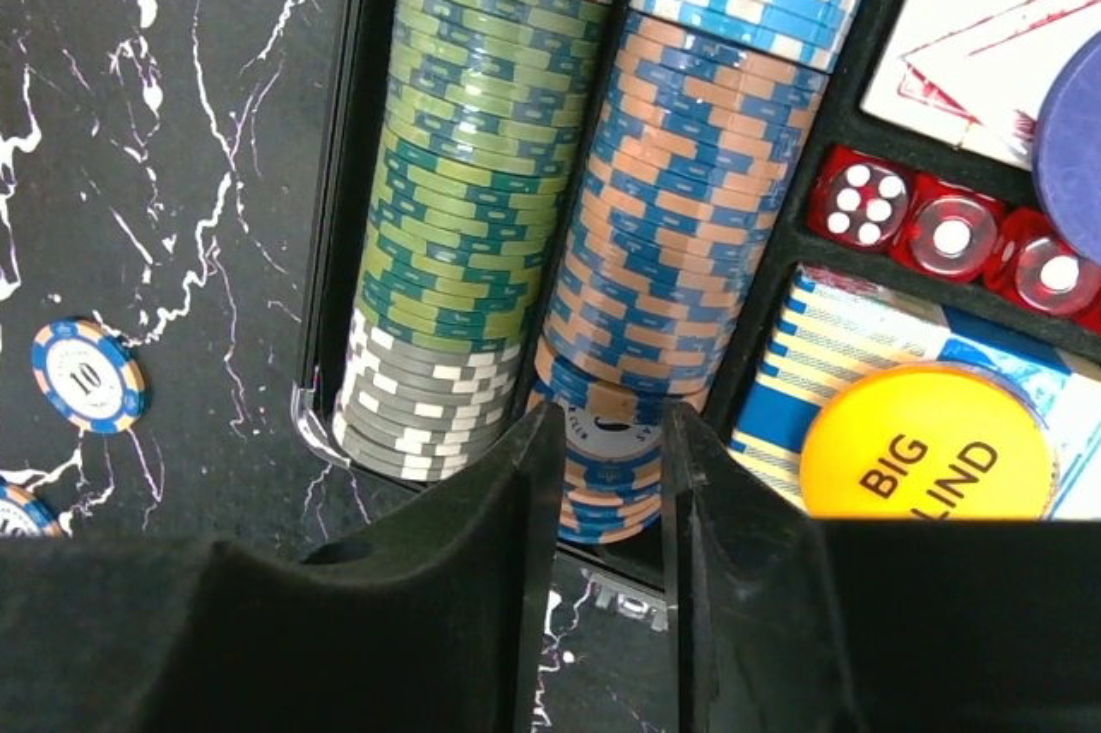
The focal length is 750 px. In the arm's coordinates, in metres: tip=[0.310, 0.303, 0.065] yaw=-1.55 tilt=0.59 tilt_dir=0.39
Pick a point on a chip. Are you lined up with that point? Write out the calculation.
Chip: at (88, 372)
Where the gripper would land: (610, 413)
Error right in the image ≈ -0.188 m
Error up in the image ≈ -0.024 m, ignoring height (the point only appears above the landing spot because of the viewpoint)
Image right, in the arm's axes = (cos(yaw), sin(yaw)) = (cos(-1.55), sin(-1.55)) = (0.021, -1.000)
Image up, in the arm's axes = (-sin(yaw), cos(yaw)) = (1.000, 0.021)
Move = error right · image right + error up · image up = -0.188 · (0.021, -1.000) + (-0.024) · (1.000, 0.021) = (-0.028, 0.187) m
Target = tip + move = (0.310, 0.303) + (-0.028, 0.187) = (0.282, 0.490) m
Distance to move = √((-0.028)² + 0.187²) = 0.189 m
Lined up (within 0.02 m)? 0.189 ≥ 0.02, so no
